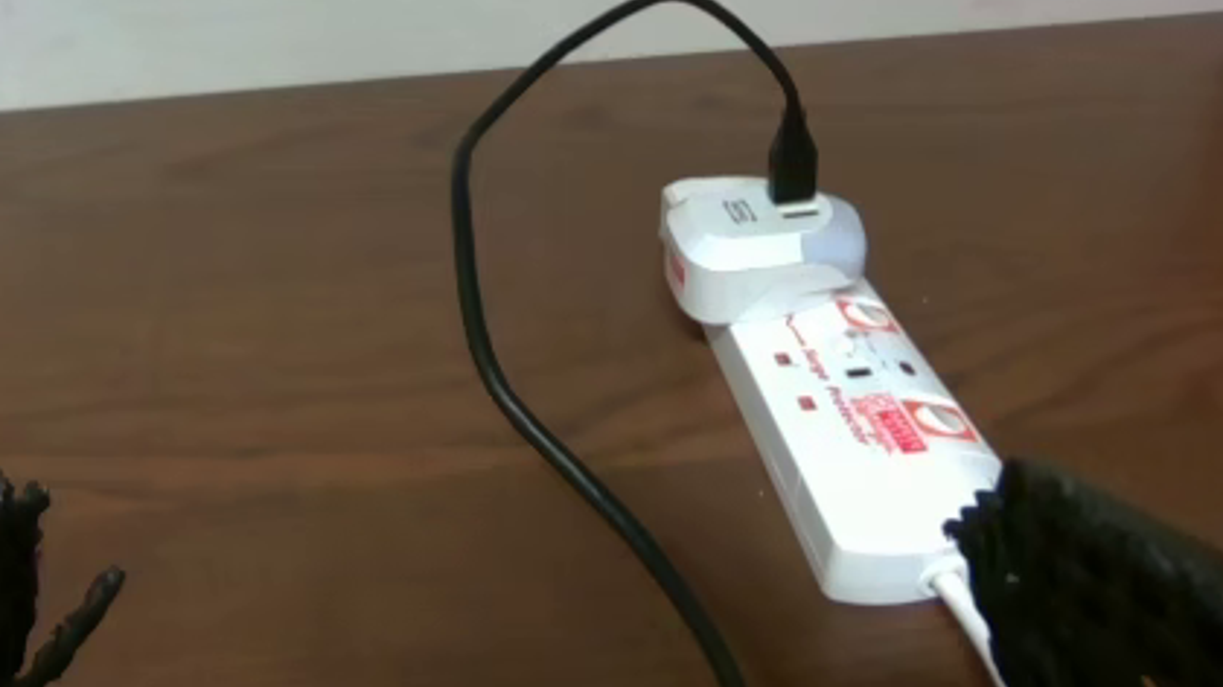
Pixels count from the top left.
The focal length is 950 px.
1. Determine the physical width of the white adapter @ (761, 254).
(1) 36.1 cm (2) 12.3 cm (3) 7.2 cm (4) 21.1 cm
3
